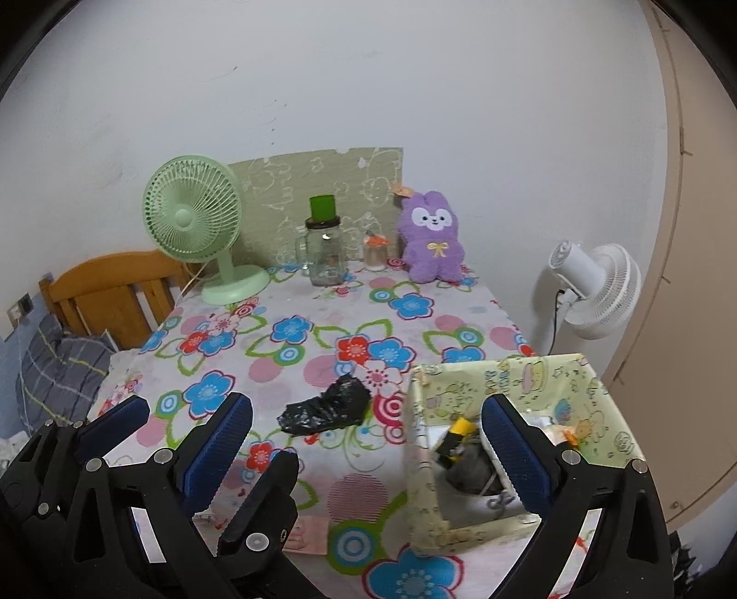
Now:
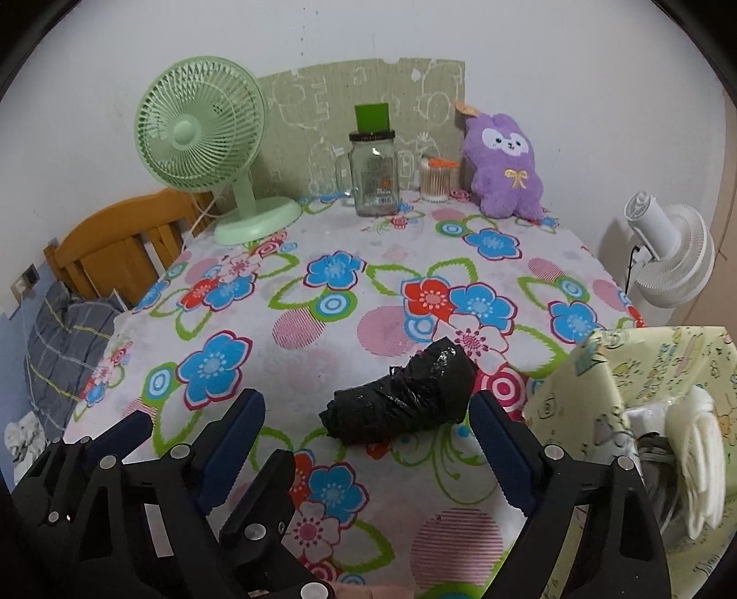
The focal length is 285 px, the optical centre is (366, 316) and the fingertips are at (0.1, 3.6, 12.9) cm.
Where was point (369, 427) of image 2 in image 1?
[305, 426]
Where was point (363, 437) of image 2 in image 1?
[302, 432]
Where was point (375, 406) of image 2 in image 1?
[309, 413]
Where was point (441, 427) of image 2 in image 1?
[350, 427]
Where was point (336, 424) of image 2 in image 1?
[286, 424]
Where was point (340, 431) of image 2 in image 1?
[289, 428]
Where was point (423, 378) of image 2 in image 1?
[335, 397]
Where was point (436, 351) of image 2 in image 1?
[341, 382]
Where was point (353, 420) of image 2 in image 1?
[296, 422]
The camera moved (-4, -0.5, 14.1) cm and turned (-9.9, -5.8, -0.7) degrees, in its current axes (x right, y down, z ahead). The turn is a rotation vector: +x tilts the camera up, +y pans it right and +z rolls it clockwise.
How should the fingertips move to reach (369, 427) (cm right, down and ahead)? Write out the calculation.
In image 1: (305, 426)
Lens distortion: too large to triangulate
Depth by eye ~ 17.1 cm
Right of the camera ~ 0.2 cm
Down from the camera ~ 7.1 cm
From the fingertips = (right, down, depth) - fingertips = (0.2, 7.1, 17.1) - (0.1, 3.6, 12.9) = (0.1, 3.5, 4.2) cm
If I closed now, would that point be between the fingertips? no
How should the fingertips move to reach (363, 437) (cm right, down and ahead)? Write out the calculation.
In image 1: (302, 432)
Lens distortion: too large to triangulate
Depth by eye ~ 17.5 cm
Right of the camera ~ -0.2 cm
Down from the camera ~ 8.0 cm
From the fingertips = (right, down, depth) - fingertips = (-0.2, 8.0, 17.5) - (0.1, 3.6, 12.9) = (-0.3, 4.4, 4.6) cm
If I closed now, would that point be between the fingertips? no
